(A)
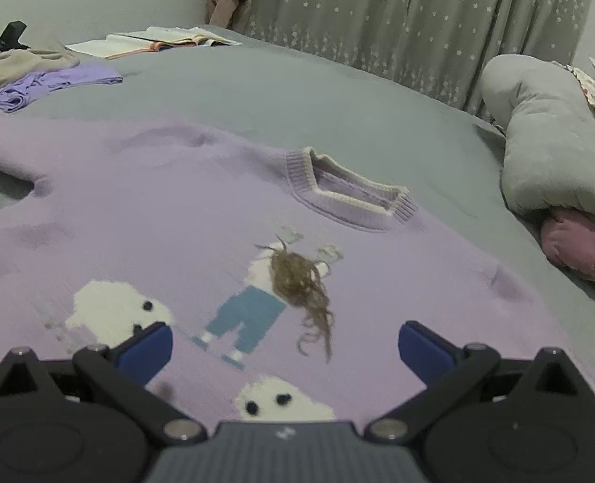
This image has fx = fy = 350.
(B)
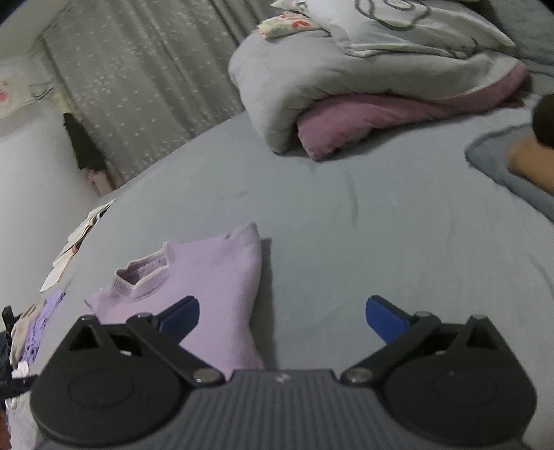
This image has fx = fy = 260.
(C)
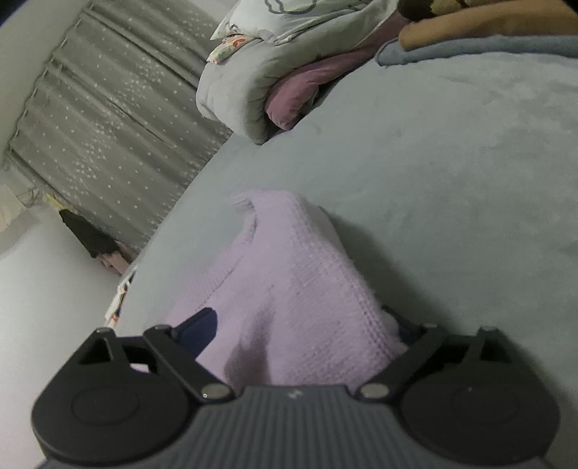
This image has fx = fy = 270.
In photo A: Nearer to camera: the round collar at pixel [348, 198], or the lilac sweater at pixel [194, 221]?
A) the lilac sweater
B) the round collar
A
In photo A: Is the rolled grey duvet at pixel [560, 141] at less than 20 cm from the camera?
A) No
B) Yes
A
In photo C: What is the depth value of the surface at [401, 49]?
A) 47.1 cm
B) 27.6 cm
B
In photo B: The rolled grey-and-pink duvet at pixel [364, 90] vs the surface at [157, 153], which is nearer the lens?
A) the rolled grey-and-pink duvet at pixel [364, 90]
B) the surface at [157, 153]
A
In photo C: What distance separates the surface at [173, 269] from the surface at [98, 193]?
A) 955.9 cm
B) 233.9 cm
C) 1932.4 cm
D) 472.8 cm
B
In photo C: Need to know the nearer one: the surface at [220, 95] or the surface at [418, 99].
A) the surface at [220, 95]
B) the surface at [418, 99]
B
